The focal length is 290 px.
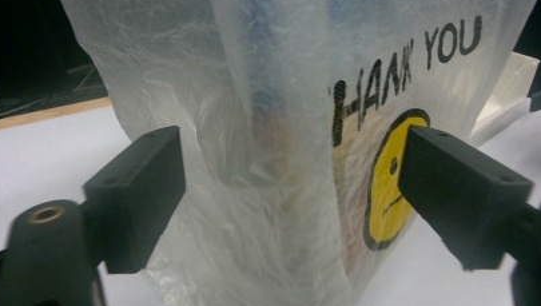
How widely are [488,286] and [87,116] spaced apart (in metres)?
0.465

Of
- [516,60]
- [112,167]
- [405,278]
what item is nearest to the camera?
[112,167]

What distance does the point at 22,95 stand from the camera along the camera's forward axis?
4.935 ft

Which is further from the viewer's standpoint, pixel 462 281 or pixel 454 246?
pixel 462 281

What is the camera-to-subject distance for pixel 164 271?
213 mm

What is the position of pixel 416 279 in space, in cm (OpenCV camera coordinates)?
(12.0, 10.5, 23.7)

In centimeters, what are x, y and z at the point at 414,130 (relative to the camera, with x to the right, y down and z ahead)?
(4.9, -0.8, 9.8)

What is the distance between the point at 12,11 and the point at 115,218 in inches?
65.29

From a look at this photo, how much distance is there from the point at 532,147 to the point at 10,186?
642 millimetres

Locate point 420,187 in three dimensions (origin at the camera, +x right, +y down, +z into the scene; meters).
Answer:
(0.050, 0.012, 0.097)

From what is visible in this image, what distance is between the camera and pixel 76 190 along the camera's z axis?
0.905ft

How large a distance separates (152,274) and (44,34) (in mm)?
1664

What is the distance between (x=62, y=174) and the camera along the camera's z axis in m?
0.290

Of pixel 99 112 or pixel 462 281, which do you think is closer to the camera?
pixel 462 281

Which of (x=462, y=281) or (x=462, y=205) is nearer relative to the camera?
(x=462, y=205)

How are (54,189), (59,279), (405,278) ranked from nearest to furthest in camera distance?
1. (59,279)
2. (405,278)
3. (54,189)

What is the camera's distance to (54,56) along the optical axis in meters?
1.467

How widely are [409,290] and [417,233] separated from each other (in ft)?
0.211

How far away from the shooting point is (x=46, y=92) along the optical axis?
58.88 inches

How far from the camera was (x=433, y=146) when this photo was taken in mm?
90

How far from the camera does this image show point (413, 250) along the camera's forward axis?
259mm

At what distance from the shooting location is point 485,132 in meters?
0.435

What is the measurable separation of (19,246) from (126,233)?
0.020m
